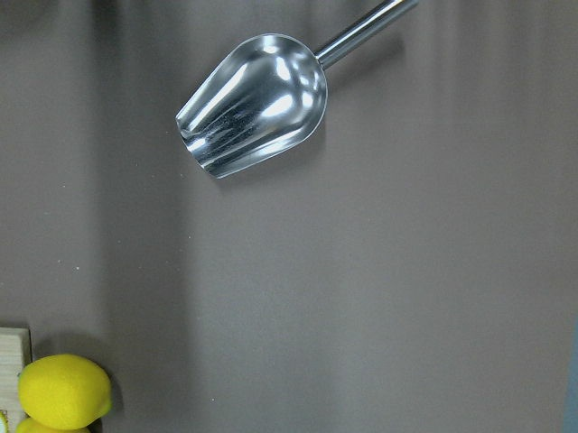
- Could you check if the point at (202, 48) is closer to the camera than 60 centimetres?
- Yes.
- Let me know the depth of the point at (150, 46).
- I'd say 38.9 centimetres.
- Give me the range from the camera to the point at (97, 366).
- Depth: 41.5 centimetres.
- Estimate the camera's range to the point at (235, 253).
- It's 42.3 centimetres away.
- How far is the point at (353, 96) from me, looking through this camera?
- Roughly 40.0 centimetres.
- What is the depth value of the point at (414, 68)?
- Roughly 39.7 centimetres from the viewpoint.
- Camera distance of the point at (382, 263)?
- Approximately 42.8 centimetres.
